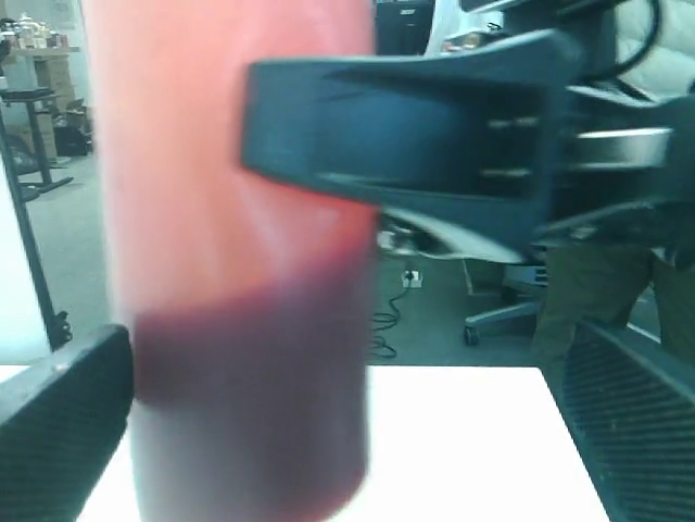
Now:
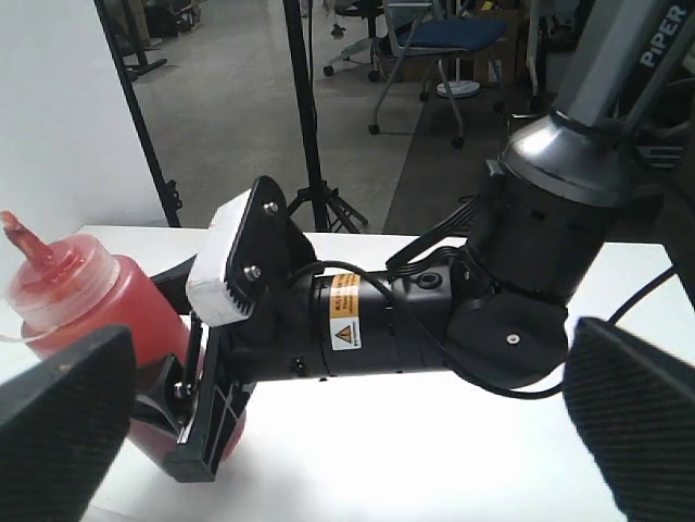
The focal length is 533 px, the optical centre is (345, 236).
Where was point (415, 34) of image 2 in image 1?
hidden
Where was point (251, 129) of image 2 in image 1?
hidden
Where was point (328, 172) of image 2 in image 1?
hidden
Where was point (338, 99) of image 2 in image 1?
hidden
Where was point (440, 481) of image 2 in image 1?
out of view
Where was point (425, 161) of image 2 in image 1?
hidden
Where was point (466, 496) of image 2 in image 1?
out of view
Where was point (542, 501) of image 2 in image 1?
out of view
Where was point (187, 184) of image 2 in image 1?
[83, 306]
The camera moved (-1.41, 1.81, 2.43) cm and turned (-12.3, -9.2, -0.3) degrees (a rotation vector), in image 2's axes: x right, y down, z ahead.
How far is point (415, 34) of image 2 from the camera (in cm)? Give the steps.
Same point in image 1: hidden, so can't triangulate
Depth by eye ≈ 248.5 cm
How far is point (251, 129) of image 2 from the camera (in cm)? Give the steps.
Same point in image 1: hidden, so can't triangulate
Depth by eye ≈ 291.8 cm
